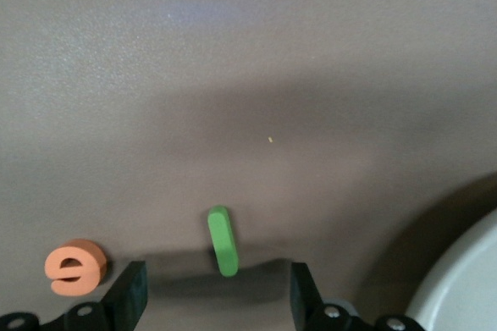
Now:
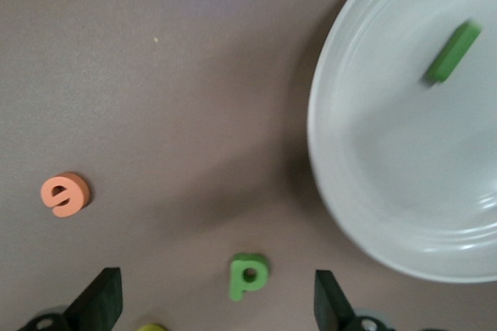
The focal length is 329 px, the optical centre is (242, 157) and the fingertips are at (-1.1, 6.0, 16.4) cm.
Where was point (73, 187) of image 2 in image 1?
[89, 263]
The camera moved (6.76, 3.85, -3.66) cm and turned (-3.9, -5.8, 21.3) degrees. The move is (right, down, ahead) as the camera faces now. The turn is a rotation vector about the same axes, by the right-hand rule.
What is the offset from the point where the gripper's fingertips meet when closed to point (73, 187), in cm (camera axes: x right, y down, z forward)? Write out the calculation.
Match in image 1: (89, 263)
Lens distortion: small
Corrected for the turn = (89, 263) rotated by (3.9, 5.8, -21.3) degrees = (172, 275)
Disparity in x = 172 - 73 = 99 px
Pixels from centre = 172 - 242 = -70 px
Depth = (focal length * move right - pixels from centre * move ahead) / disparity = (329 * 6.76 - (-70) * (-3.66)) / 99 = (2224.04 - 256.2) / 99 = 1967.84 / 99 = 19.9 cm
Right of the camera = (x - centre x) * depth / focal length = (73 - 242) * 19.9 / 329 = -10.2 cm
Down from the camera = (y - centre y) * depth / focal length = (187 - 157) * 19.9 / 329 = 1.8 cm
Offset = (right, down, depth) - fingertips = (-10.2, 1.8, 19.9) - (-1.1, 6.0, 16.4) = (-9.1, -4.2, 3.5) cm
If I closed now, would that point be between the fingertips? no
